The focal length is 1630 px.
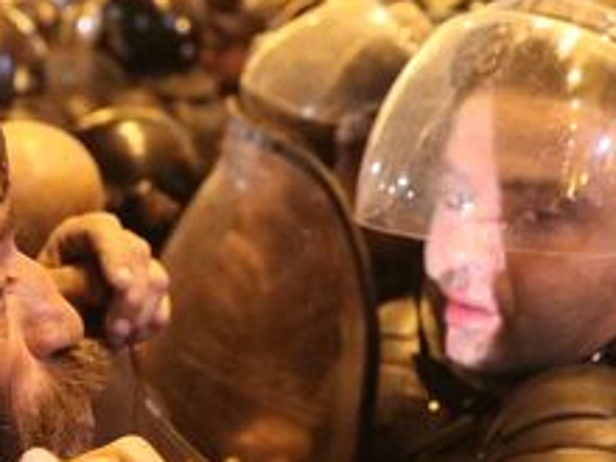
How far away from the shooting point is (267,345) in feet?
9.30

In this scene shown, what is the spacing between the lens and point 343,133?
309cm

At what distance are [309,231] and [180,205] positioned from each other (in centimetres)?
106

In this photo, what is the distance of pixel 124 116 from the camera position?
389 centimetres

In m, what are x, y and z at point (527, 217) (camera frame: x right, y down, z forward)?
(0.29, -0.02, 2.19)

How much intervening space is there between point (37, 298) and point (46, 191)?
1156 mm

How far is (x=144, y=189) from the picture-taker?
3.58 m

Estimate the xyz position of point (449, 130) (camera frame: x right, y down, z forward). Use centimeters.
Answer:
(20, -14, 229)

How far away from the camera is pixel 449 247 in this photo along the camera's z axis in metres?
2.23

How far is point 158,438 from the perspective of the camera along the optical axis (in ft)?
5.73

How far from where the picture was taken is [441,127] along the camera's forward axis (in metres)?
2.32

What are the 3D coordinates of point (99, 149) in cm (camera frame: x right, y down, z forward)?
(-48, -19, 373)

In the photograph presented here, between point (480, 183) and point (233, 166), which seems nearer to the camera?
point (480, 183)

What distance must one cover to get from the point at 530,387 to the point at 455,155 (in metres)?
0.38

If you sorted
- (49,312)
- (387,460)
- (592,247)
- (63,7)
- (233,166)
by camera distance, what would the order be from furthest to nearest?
1. (63,7)
2. (233,166)
3. (387,460)
4. (592,247)
5. (49,312)

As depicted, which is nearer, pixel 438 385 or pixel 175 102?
pixel 438 385

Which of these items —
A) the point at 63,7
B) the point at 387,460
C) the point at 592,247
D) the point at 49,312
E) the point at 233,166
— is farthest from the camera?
the point at 63,7

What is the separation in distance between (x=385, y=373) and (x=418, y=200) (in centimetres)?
51

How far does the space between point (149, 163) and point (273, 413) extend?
44.6 inches

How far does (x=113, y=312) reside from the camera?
2208mm

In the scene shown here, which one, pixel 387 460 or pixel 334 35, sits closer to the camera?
pixel 387 460

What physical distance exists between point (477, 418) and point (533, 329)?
232mm

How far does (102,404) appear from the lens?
2112 millimetres
